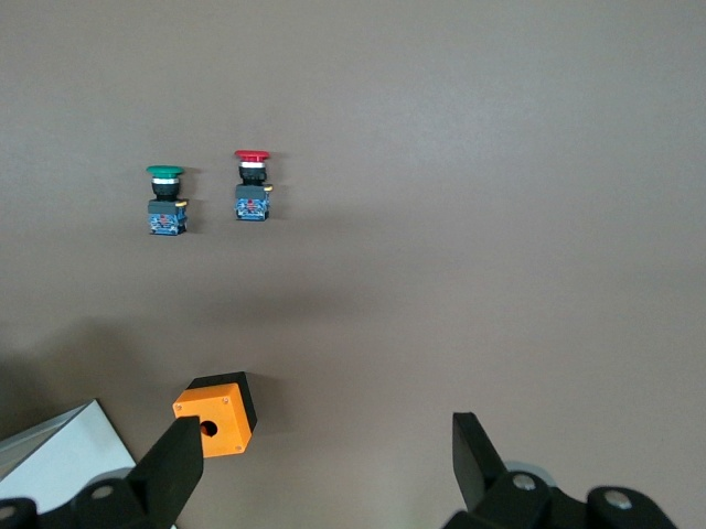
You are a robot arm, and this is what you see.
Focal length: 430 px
Query: Suppose a robot drags the box at (215, 414) a little to the left. Relative to the image, is that away from the centre or toward the centre?
Result: Away from the centre
Query: If the two vertical halves of the frame changed places, would the part of the box at (215, 414) be found to the right of the centre line?
Result: Yes
Query: Is the green button at (166, 200) neither right of the centre nor in the exact middle of the photo?
Result: Yes
